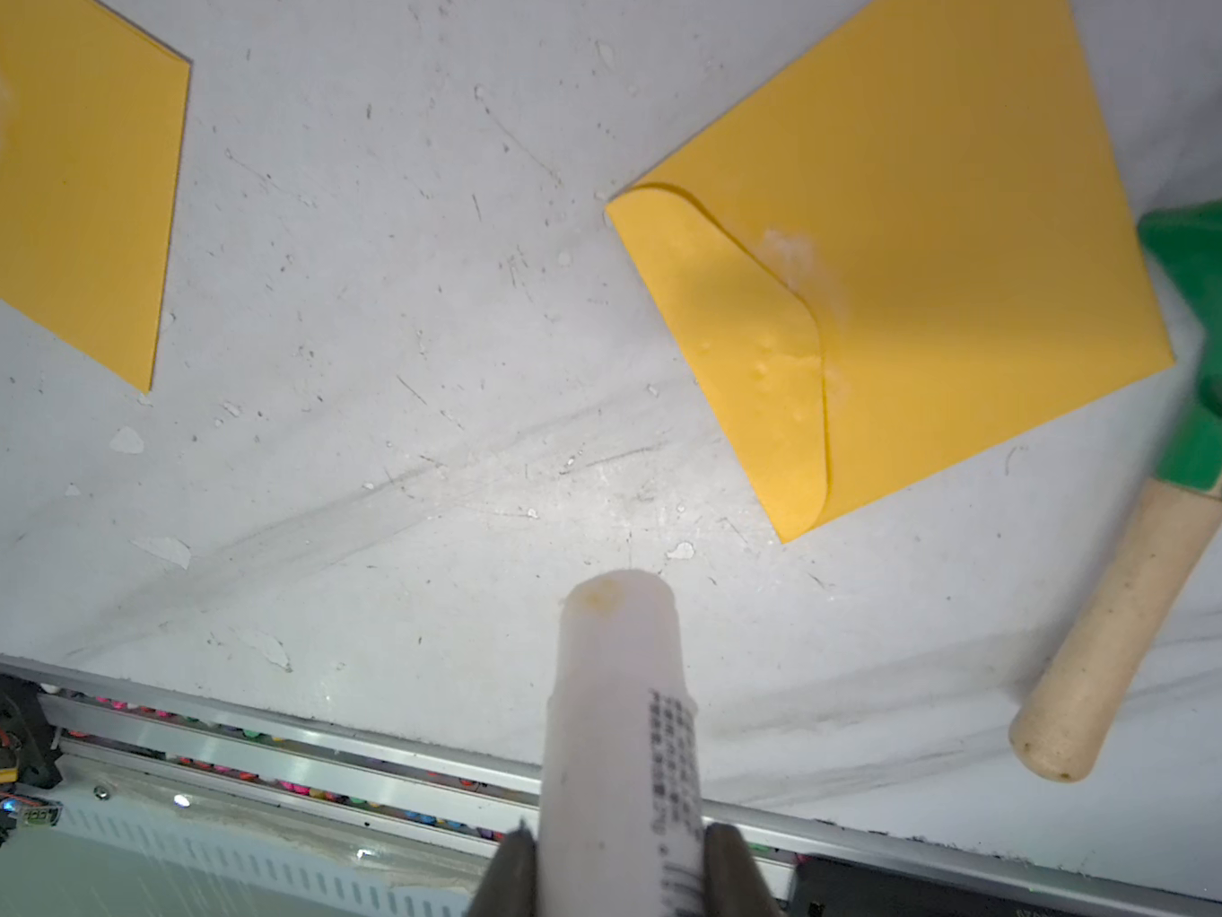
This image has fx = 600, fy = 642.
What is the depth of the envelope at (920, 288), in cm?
15.1
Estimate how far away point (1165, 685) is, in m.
0.193
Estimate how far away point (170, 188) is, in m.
0.197
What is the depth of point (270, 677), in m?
0.283
